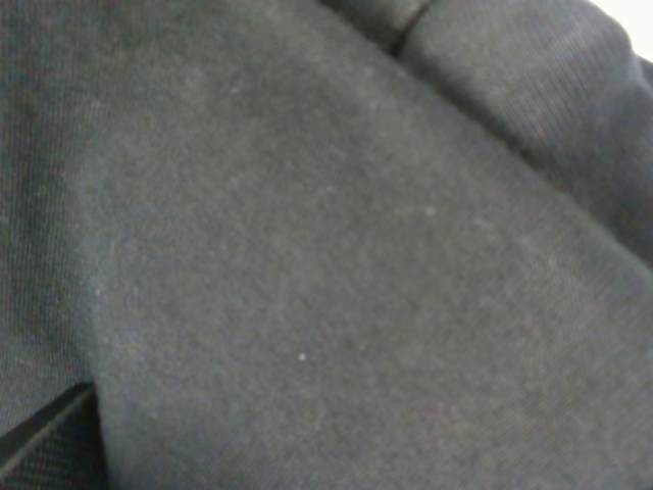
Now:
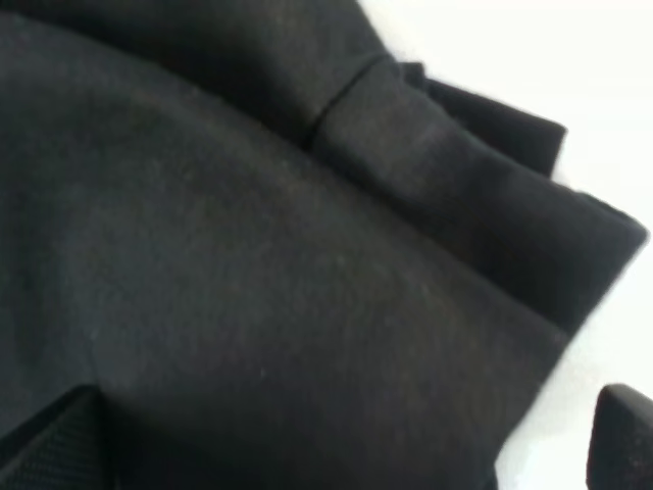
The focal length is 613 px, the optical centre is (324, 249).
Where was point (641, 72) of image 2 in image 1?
out of view
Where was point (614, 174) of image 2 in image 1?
out of view
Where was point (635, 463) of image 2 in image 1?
on the gripper
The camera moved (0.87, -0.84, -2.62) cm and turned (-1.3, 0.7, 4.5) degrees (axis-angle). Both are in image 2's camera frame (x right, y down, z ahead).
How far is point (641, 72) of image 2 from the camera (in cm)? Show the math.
Match in image 1: out of view, so can't triangulate
Estimated depth ≈ 12.7 cm
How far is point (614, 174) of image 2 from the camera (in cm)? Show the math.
Match in image 1: out of view, so can't triangulate
Estimated depth ≈ 13.4 cm
